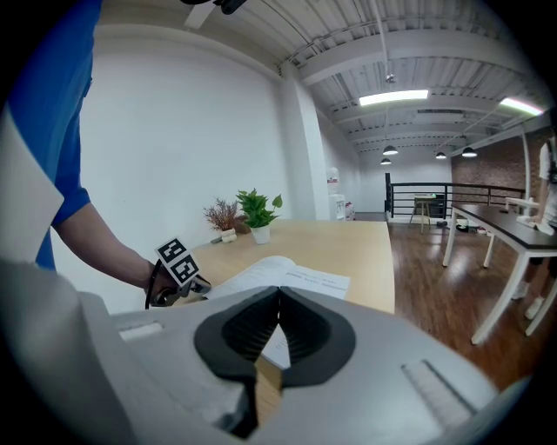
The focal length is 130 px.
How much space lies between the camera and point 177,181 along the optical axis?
0.696 meters

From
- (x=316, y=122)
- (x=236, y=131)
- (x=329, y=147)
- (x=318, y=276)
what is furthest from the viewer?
(x=329, y=147)

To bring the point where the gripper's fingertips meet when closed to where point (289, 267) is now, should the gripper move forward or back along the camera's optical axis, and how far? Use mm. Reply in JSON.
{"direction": "forward", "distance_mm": 308}

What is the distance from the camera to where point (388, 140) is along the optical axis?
151.18 inches

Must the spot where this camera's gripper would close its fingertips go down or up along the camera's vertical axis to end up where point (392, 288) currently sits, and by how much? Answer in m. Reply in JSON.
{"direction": "down", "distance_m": 0.115}

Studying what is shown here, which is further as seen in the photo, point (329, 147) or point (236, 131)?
point (329, 147)

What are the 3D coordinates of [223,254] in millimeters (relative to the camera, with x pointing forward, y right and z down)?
(629, -290, 167)

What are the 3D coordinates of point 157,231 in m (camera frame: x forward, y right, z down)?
(0.620, -0.734, 0.061)

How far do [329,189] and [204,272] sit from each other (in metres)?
2.145

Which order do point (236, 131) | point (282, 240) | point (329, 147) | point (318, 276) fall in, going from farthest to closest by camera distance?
point (329, 147) → point (236, 131) → point (282, 240) → point (318, 276)

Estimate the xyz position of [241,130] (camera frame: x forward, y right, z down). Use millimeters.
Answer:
(1032, -351, -830)

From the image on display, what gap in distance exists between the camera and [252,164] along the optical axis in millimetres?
1163

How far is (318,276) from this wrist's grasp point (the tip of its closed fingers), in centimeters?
28.6

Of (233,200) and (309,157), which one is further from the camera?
(309,157)

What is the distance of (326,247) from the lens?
53.5 centimetres

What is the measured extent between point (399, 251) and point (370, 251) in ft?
6.034

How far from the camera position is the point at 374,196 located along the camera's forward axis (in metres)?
4.649

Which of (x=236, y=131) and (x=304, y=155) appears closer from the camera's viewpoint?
(x=236, y=131)

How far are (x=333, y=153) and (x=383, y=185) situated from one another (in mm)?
3187

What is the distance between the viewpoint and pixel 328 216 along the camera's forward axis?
1911 millimetres

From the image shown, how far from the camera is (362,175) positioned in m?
4.768

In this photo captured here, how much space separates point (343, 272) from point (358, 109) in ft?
13.073

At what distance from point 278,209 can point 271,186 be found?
0.273 meters

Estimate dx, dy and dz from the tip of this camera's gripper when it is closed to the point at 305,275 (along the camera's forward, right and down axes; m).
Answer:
(0.258, 0.083, 0.104)

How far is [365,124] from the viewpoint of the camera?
10.938 feet

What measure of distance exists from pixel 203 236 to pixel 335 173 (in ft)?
7.033

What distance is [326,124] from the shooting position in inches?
106.02
